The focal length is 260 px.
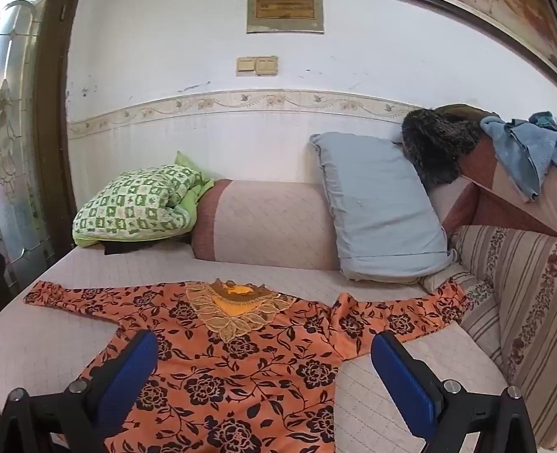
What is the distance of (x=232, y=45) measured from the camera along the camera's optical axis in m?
0.947

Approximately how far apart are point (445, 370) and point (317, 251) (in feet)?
1.712

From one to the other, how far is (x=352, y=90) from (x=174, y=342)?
111.9cm

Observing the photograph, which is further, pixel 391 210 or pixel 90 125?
pixel 90 125

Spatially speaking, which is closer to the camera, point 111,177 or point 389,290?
point 389,290

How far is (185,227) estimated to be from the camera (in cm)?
81.6

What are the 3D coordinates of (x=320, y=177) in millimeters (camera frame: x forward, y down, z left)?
(1104, -214, -183)

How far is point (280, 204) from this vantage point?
0.843 metres

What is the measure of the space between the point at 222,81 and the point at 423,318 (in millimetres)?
1163

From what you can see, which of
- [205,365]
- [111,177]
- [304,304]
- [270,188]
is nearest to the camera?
[205,365]

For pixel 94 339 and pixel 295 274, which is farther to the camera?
pixel 295 274

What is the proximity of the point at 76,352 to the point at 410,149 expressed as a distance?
4.055ft

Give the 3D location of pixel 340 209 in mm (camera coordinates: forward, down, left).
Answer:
(776, -52, -190)

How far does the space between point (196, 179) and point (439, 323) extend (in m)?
0.941

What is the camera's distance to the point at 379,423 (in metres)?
0.317

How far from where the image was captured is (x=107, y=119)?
3.502 feet

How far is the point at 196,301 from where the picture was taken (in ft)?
1.904

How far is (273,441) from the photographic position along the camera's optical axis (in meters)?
0.277

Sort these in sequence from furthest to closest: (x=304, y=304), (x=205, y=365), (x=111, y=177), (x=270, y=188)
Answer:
(x=111, y=177)
(x=270, y=188)
(x=304, y=304)
(x=205, y=365)

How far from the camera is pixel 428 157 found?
86.4 cm

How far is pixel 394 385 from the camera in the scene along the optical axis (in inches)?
3.47

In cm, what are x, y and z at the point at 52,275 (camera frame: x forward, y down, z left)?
(60.5, 14.4, 75.8)

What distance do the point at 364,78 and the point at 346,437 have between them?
1.218 m
